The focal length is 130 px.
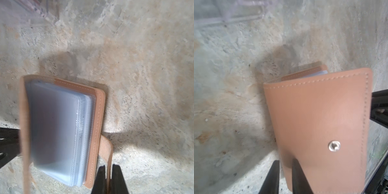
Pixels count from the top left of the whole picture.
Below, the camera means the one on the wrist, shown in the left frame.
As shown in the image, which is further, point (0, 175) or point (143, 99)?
point (0, 175)

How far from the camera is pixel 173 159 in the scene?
10.1 cm

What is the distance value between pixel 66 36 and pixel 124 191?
0.125m

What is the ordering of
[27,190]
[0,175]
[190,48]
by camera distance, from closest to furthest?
[190,48] < [27,190] < [0,175]

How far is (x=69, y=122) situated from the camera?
0.383 ft

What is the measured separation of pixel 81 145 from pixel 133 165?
53 mm

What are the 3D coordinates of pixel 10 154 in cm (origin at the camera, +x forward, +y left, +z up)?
(13.1, 8.2, -5.2)

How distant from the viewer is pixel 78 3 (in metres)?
0.115

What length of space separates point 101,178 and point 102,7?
0.118 meters

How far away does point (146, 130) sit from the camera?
107 millimetres

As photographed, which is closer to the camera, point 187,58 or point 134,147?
point 187,58

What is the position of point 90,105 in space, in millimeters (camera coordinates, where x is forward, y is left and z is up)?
(112, 5, -7)

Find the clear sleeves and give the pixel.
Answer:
(56, 131)

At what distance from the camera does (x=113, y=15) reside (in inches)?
4.07

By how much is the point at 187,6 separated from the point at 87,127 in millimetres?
114

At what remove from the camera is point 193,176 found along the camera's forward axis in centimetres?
9.6

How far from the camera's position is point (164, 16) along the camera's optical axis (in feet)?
0.287

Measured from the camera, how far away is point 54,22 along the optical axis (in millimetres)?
129
